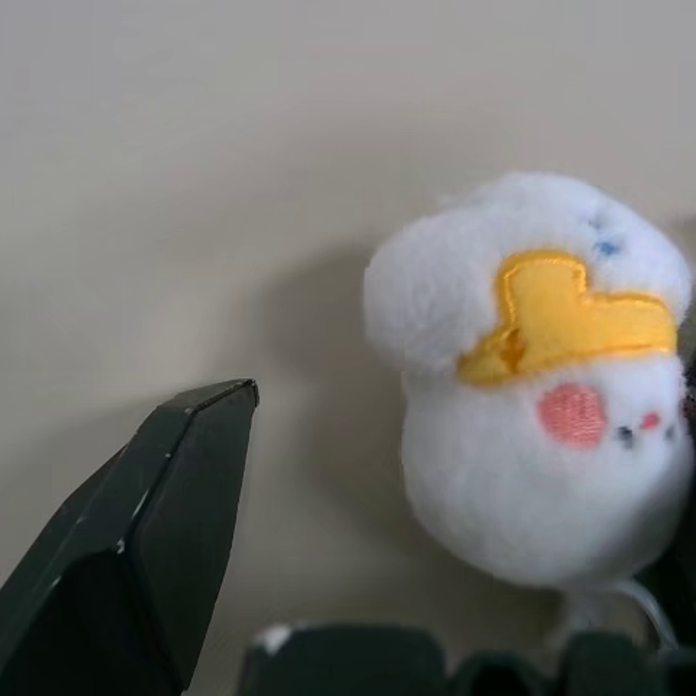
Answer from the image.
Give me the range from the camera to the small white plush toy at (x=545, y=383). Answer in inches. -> 3.1 inches, roughly.
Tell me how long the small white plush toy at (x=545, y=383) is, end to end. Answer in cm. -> Roughly 6.4 centimetres at its longest.
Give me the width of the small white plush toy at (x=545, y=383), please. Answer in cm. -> It measures about 4.2 centimetres.
